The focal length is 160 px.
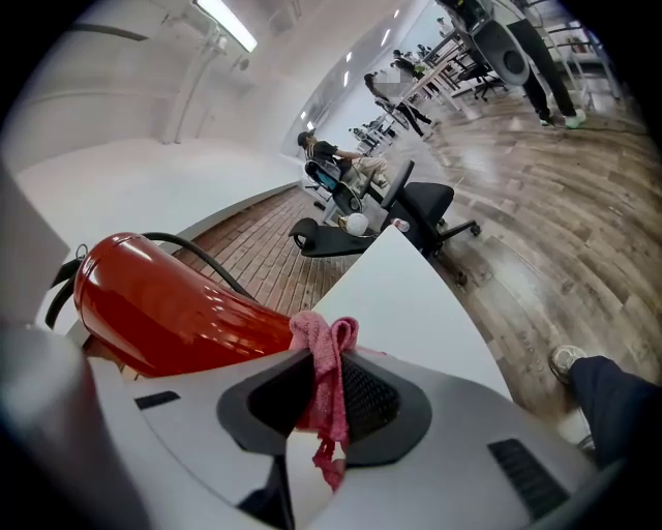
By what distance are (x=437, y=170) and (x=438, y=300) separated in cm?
220.9

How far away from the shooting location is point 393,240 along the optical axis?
402 millimetres

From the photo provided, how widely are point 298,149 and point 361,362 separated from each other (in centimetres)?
447.1

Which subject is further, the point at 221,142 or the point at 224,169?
the point at 221,142

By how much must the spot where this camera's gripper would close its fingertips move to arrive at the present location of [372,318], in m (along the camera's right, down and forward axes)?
(0.112, 0.048, 0.232)

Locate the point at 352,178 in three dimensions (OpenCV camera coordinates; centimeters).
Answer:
(30.9, -114.5, 170.4)

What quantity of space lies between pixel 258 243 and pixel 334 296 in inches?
28.88

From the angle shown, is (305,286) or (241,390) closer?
(241,390)

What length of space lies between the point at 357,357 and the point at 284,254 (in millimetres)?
1077

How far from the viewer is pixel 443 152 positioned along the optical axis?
59.94 inches

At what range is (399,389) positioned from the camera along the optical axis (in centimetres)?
5.4

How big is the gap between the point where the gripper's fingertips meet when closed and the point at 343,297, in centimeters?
39.5

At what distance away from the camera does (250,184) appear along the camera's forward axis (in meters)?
1.27

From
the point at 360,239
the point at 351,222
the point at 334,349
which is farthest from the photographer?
the point at 360,239

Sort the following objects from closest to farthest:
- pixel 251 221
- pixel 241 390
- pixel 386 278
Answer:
pixel 241 390 < pixel 386 278 < pixel 251 221

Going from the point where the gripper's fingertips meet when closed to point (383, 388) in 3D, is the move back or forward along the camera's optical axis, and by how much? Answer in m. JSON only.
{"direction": "back", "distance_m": 0.045}

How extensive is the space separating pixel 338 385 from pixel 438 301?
21.3cm

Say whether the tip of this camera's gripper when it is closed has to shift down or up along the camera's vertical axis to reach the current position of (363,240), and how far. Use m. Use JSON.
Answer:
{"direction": "up", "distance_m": 0.256}

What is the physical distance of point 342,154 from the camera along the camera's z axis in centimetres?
154.5

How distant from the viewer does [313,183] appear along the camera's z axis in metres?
2.87

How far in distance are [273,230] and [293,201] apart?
1.02 m

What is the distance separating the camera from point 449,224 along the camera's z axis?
1036mm

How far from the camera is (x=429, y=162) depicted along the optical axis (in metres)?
1.71

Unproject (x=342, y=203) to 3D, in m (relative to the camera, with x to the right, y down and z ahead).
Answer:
(0.199, -0.854, 1.804)

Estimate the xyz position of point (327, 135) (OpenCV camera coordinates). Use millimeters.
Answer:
(28, -4623, 4227)

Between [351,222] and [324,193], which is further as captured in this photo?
[324,193]

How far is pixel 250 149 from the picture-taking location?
243.3 cm
